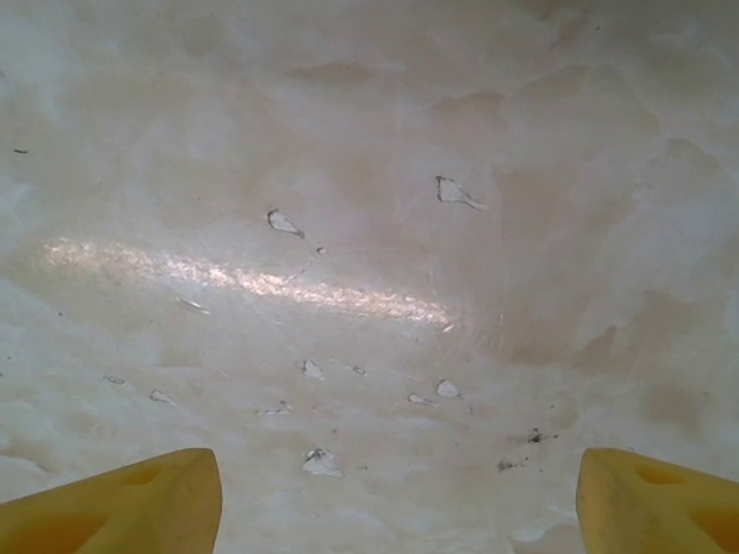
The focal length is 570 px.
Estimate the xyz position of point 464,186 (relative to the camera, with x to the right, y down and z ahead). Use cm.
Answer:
(2.9, -2.7, 16.7)

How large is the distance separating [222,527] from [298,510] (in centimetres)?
3.3

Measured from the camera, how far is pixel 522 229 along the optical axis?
0.172 meters

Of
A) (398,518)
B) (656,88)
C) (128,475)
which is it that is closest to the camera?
(128,475)

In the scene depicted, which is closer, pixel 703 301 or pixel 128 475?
pixel 128 475

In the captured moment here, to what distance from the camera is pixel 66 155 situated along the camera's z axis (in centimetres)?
16.5

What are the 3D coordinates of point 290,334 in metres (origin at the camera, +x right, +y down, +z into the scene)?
(-0.026, 0.019, 0.191)

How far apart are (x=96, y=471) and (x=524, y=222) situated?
18.3 centimetres

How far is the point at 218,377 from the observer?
0.199m

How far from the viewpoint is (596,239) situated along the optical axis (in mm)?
173

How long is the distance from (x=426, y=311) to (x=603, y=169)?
0.070 metres

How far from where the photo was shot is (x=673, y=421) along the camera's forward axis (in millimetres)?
205

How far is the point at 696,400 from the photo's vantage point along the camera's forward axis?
200mm

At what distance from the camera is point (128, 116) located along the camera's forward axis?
16.0cm

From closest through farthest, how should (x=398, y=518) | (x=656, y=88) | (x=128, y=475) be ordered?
(x=128, y=475) → (x=656, y=88) → (x=398, y=518)

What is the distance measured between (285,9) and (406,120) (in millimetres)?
43

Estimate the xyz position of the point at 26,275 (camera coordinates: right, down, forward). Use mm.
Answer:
(-109, -1, 183)

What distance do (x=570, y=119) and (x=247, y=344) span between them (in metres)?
0.125

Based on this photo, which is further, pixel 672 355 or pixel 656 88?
pixel 672 355

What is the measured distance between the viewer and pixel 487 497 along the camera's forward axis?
0.223 metres

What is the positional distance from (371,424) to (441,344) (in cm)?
4.2

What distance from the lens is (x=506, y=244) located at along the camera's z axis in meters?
0.175

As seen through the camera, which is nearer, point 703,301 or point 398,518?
point 703,301
